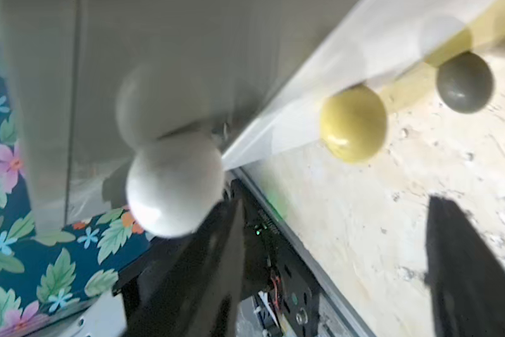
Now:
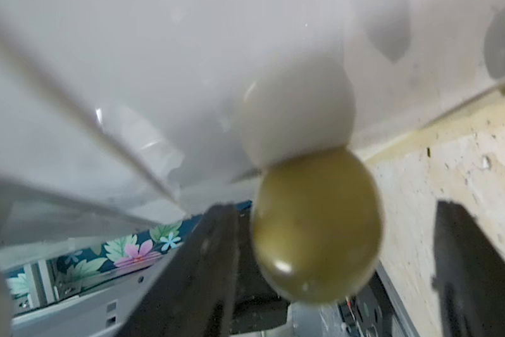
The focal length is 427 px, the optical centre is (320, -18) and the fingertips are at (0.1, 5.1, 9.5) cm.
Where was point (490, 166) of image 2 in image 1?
[407, 135]
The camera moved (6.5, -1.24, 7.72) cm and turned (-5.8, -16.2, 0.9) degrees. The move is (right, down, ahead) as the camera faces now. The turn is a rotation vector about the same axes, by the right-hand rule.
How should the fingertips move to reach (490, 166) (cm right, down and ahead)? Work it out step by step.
In image 1: (407, 135)
Lens distortion: small
With the camera's turn undone = (407, 135) rotated by (5.8, 16.2, -0.9) degrees = (541, 98)
Disparity in y = 98 - 166 = -68 px
Pixels from centre = 98 - (-18) = 116 px
Depth = (focal length × move down - pixels from centre × move ahead) / disparity = (427 × (-1.24) - 116 × 7.72) / (-68) = (-529.48 - 895.52) / (-68) = -1425 / (-68) = 21.0 cm
Right of the camera ≈ 8.3 cm
Down from the camera ≈ 8.4 cm
From the fingertips = (right, down, depth) - fingertips = (8.3, 8.4, 21.0) - (0.1, 5.1, 9.5) = (8.2, 3.3, 11.5) cm
Between the fingers? no
